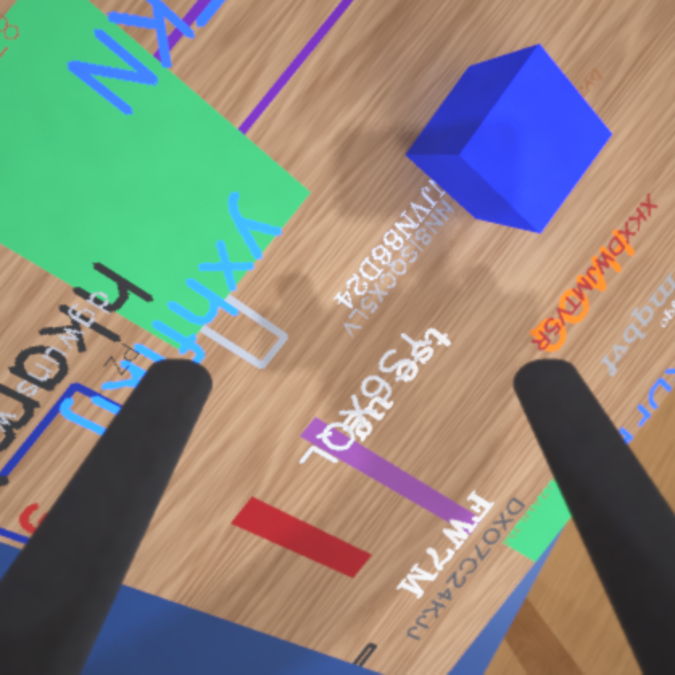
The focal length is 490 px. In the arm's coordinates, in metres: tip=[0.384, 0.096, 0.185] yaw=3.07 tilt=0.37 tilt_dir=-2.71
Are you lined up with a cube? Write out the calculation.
Cube: pixel (511, 140)
Where the gripper would land: (278, 264)
Gap right in the picture ≈ 0.078 m
Gap up in the picture ≈ 0.050 m
Picture right, in the arm's axes = (cos(yaw), sin(yaw)) = (cos(3.07), sin(3.07)) = (-0.997, 0.072)
Picture up, in the arm's axes = (-sin(yaw), cos(yaw)) = (-0.072, -0.997)
Move = gap right × picture right + gap up × picture up = 0.078 × (-0.997, 0.072) + 0.050 × (-0.072, -0.997) = (-0.081, -0.044) m
Target = tip + move = (0.384, 0.096) + (-0.081, -0.044) = (0.303, 0.052) m
Length of the move = √((-0.081)² + (-0.044)²) = 0.092 m
Lined up (within 0.02 m)? 0.092 ≥ 0.02, so no
